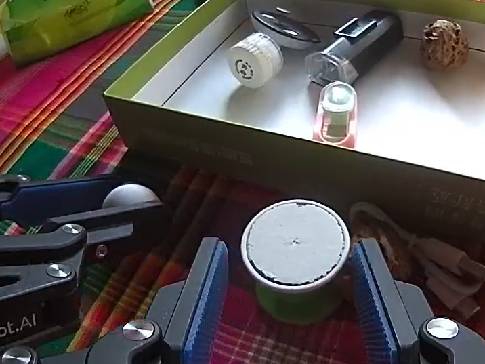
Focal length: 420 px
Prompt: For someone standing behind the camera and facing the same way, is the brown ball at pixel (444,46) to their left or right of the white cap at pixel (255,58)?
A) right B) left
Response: A

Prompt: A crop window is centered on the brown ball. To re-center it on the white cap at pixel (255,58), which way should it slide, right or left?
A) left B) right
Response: A

